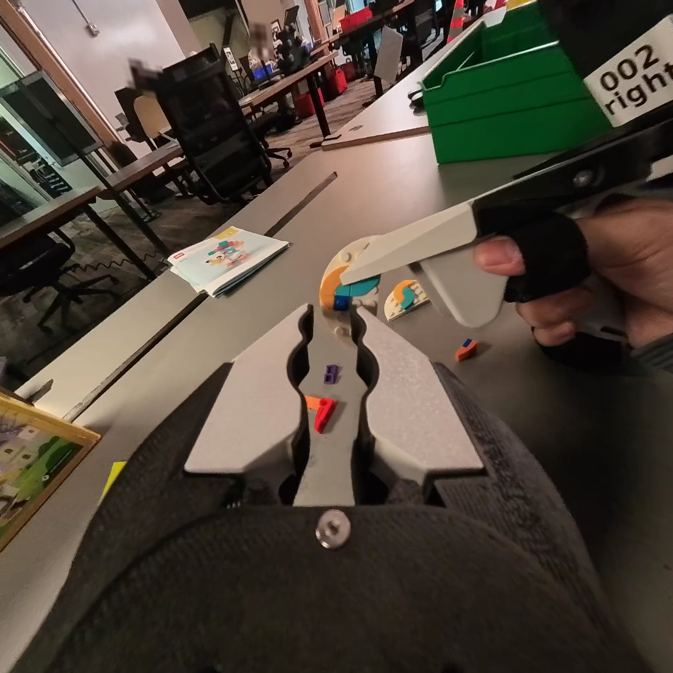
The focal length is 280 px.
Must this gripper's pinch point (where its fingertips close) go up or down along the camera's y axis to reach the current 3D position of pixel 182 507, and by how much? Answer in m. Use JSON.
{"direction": "down", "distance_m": 0.049}

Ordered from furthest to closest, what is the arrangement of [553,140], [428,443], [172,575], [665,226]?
1. [553,140]
2. [665,226]
3. [428,443]
4. [172,575]

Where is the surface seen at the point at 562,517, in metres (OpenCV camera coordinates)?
(0.045, 0.036, 0.056)

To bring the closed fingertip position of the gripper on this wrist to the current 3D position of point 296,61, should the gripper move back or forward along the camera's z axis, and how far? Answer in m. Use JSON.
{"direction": "forward", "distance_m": 2.453}

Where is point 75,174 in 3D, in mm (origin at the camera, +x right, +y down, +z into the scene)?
(-4491, -2792, 4853)

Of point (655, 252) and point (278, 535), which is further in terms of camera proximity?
point (655, 252)

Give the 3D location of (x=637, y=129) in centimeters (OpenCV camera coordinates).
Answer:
(11.3, -7.7, 10.6)

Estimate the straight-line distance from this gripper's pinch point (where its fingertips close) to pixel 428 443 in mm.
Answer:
95

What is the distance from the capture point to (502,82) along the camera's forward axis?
29.6 cm

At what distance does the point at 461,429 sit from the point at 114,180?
247.4cm

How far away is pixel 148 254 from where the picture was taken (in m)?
2.796

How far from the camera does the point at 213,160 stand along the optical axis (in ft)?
5.744

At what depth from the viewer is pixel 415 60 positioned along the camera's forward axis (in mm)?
3599

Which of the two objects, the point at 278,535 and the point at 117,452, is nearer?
the point at 278,535

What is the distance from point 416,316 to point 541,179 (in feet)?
0.461

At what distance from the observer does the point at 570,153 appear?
0.396 feet

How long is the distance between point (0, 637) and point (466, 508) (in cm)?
30.7

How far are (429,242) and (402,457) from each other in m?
0.093

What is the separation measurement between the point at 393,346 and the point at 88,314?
2.967 meters

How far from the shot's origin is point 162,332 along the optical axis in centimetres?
35.9

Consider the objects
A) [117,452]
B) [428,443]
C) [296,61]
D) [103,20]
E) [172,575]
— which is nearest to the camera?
[172,575]

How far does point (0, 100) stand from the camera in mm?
1256

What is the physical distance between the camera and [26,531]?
224mm

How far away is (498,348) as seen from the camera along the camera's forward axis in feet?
0.636

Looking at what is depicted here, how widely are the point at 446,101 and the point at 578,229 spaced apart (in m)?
0.333

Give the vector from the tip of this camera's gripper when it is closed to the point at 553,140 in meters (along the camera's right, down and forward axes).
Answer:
(0.243, -0.205, 0.165)

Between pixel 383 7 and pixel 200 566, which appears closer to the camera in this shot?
pixel 200 566
